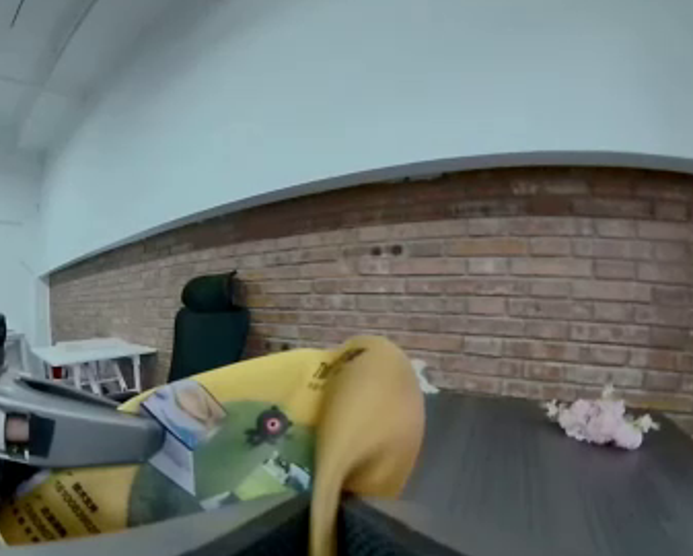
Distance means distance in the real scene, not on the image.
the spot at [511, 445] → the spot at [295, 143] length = 43.1 in
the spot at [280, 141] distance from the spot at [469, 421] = 42.6 in
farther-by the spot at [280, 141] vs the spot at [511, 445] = 23.1 in
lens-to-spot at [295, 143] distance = 42.2 in
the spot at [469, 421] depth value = 25.7 in
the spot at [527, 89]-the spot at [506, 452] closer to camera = the spot at [506, 452]
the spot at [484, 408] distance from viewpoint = 28.9 in
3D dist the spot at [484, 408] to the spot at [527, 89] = 34.2 in
